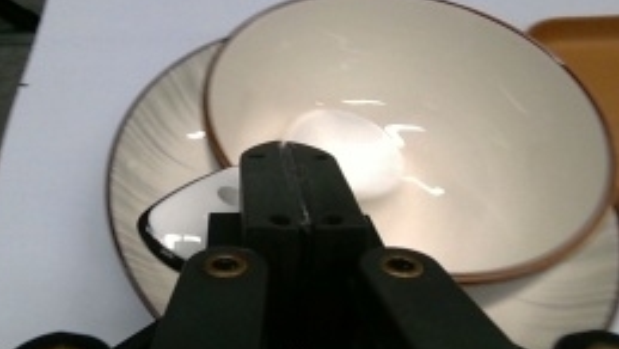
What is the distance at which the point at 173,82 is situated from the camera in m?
0.212

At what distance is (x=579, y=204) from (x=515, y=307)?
0.149 feet

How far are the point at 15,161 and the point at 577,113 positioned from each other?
21.4 centimetres

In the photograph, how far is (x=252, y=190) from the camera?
9.7cm

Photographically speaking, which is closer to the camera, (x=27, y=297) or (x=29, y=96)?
(x=27, y=297)

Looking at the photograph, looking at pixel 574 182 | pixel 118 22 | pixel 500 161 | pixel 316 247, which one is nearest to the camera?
pixel 316 247

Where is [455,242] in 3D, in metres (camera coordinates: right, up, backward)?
(0.049, -0.023, -0.182)

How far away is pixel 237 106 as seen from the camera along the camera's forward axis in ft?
0.553

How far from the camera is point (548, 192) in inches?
6.41

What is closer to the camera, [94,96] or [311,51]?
[311,51]

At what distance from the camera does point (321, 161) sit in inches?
4.65

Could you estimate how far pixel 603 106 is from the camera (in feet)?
0.879

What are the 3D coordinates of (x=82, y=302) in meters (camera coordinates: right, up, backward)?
(-0.080, -0.045, -0.175)

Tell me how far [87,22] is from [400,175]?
0.663 feet

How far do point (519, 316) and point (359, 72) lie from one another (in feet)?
0.326

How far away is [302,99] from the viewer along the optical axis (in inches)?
7.52

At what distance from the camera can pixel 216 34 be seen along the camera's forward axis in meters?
0.285

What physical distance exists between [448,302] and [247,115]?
116 mm

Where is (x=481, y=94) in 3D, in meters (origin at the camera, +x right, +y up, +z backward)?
(0.058, 0.027, -0.187)

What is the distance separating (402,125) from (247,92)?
62mm

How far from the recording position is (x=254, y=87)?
0.577 ft

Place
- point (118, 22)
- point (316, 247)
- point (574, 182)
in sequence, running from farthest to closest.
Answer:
1. point (118, 22)
2. point (574, 182)
3. point (316, 247)

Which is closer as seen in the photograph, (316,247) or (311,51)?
(316,247)
